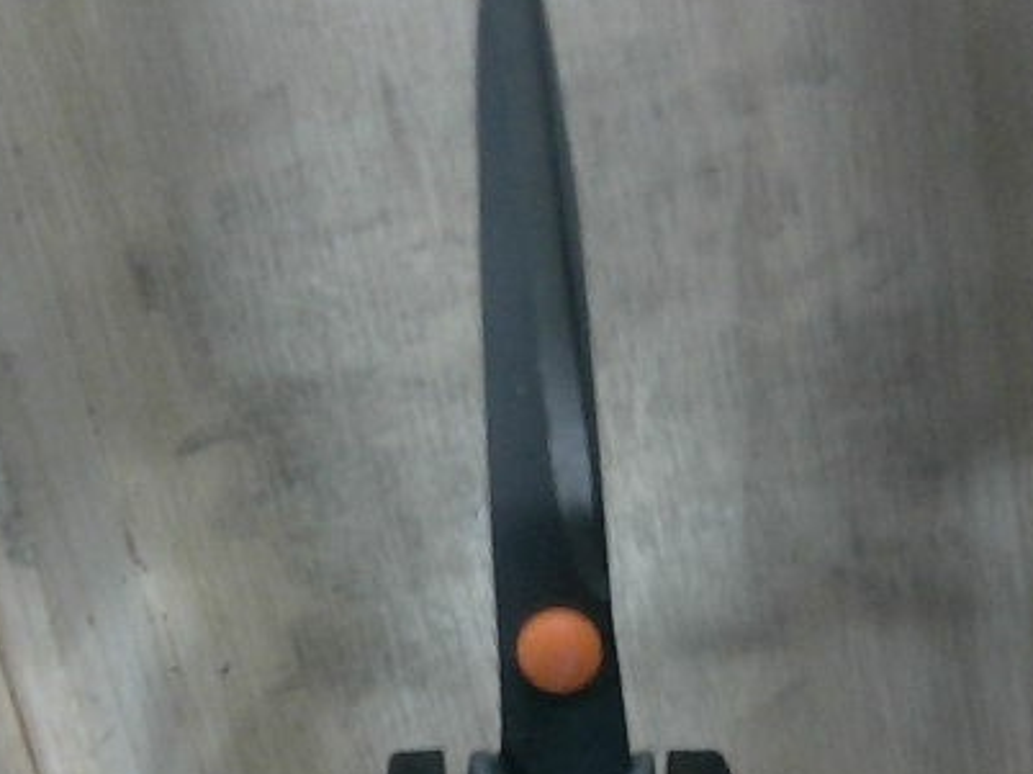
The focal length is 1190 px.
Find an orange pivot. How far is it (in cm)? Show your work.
Pixel: (561, 644)
Opposite edges: (560, 608), (560, 693)
Span in the image = 693 - 608 = 85 px
Physical span ≈ 1.0 cm
Depth = focal length × physical span / span in the image = 1190 × 1.0 / 85 = 14.0 cm
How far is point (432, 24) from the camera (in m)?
0.201
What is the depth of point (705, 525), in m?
0.211
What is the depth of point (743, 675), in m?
0.215
